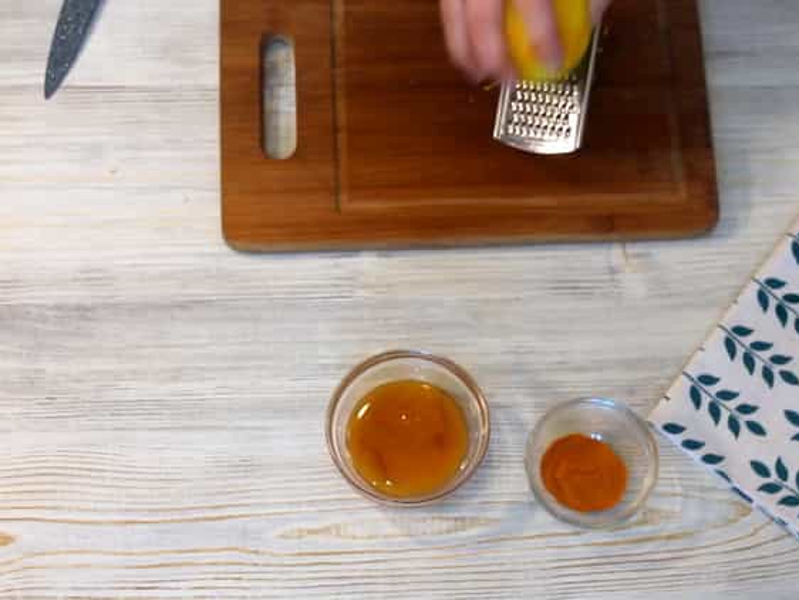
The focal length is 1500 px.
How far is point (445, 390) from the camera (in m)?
0.837
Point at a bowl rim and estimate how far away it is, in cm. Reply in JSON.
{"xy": [438, 363], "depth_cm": 82.9}
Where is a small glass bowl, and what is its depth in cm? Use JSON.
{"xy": [407, 373], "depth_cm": 83.8}
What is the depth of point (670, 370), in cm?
86.3
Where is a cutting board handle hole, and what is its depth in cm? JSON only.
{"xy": [279, 97], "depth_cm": 88.8}
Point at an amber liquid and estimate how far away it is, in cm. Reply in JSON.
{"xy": [407, 438], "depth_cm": 82.5}
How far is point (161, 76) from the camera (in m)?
0.885
